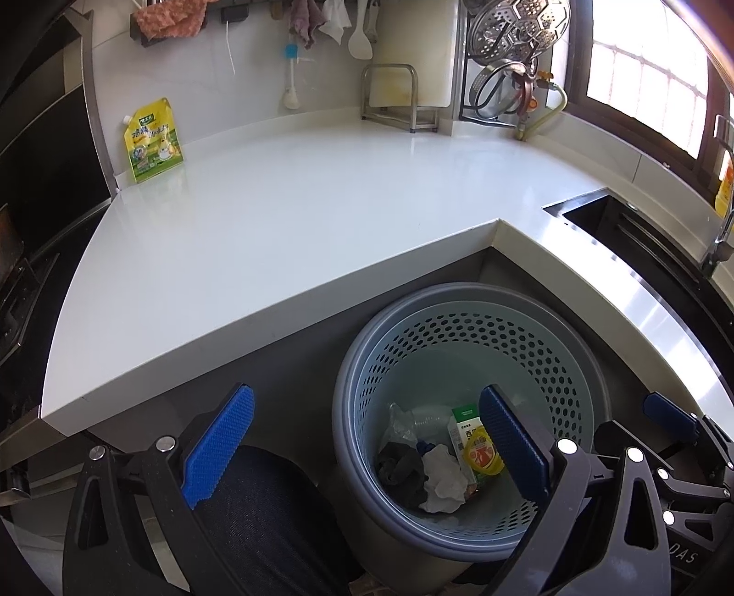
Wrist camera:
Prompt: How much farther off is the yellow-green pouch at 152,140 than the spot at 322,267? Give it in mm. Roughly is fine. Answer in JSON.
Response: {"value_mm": 194}

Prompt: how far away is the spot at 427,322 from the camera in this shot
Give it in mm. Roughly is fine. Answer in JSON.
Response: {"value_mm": 305}

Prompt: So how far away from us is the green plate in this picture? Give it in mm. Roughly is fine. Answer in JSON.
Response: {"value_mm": null}

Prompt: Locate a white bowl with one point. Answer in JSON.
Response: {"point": null}

